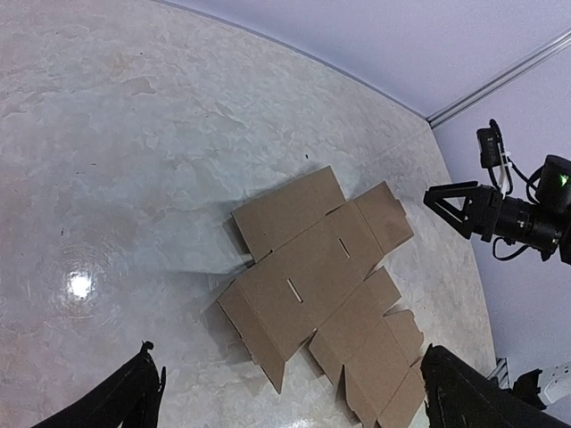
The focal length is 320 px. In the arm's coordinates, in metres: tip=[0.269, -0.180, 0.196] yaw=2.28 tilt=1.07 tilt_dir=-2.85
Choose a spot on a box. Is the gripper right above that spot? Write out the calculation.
Box: pixel (312, 287)
Spot straight below the gripper: (156, 360)
Offset right in the image: about 0.171 m
Offset up in the image: about 0.089 m
Image right, in the arm's axes = (cos(yaw), sin(yaw)) = (cos(2.28), sin(2.28)) = (-0.651, 0.759)
Image up, in the arm's axes = (-sin(yaw), cos(yaw)) = (-0.759, -0.651)
Move = offset right * image right + offset up * image up = 0.171 * (-0.651, 0.759) + 0.089 * (-0.759, -0.651) = (-0.179, 0.072) m
Target = tip + move = (0.269, -0.180) + (-0.179, 0.072) = (0.090, -0.108) m
Distance to move = sqrt((-0.179)^2 + 0.072^2) = 0.193 m
Lined up (within 0.02 m)? 0.193 >= 0.02, so no
